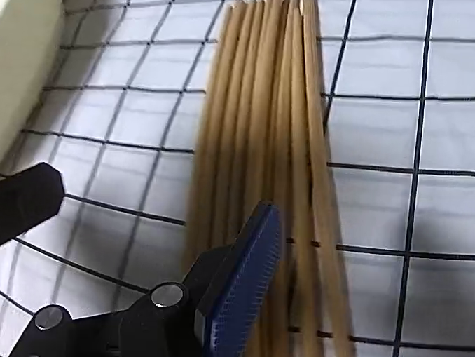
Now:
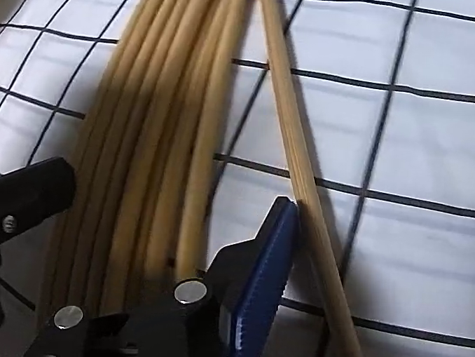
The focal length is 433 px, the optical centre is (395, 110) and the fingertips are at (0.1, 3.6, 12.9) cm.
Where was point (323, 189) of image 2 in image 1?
[388, 173]
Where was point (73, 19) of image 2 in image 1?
[153, 76]
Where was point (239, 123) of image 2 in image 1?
[319, 138]
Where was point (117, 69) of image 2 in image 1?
[212, 112]
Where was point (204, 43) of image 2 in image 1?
[279, 83]
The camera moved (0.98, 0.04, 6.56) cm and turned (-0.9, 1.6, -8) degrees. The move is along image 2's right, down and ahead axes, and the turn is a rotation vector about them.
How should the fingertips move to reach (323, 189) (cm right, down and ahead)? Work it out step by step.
In image 1: (388, 173)
Lens distortion: small
With the camera's turn undone = (388, 173) rotated by (0.9, -1.6, 8) degrees = (368, 164)
Disparity in x = 368 - 323 = 45 px
Pixels from centre = 368 - 395 = -27 px
Depth = (focal length · move right - pixels from centre · move ahead) / disparity = (433 · 0.98 - (-27) · 6.56) / 45 = (424.34 - (-177.12)) / 45 = 601.46 / 45 = 13.4 cm
Right of the camera = (x - centre x) · depth / focal length = (323 - 395) · 13.4 / 433 = -2.2 cm
Down from the camera = (y - centre y) · depth / focal length = (189 - 110) · 13.4 / 433 = 2.4 cm
From the fingertips = (right, down, depth) - fingertips = (-2.2, 2.4, 13.4) - (0.1, 3.6, 12.9) = (-2.3, -1.2, 0.5) cm
Would closing now pinch that exact spot? maybe
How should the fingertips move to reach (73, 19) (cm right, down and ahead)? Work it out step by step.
In image 1: (153, 76)
Lens distortion: too large to triangulate
Depth by eye ≈ 17.4 cm
Right of the camera ≈ -16.6 cm
Down from the camera ≈ -4.7 cm
From the fingertips = (right, down, depth) - fingertips = (-16.6, -4.7, 17.4) - (0.1, 3.6, 12.9) = (-16.7, -8.3, 4.5) cm
Would closing now pinch that exact spot? no
